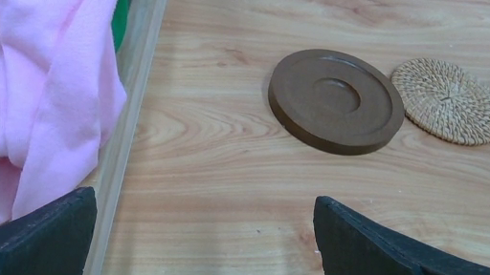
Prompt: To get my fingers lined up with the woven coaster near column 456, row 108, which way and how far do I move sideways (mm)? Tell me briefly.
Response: Looks like 210 mm to the right.

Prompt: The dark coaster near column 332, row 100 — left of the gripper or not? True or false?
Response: false

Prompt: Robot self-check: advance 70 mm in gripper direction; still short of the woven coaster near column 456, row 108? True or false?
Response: true

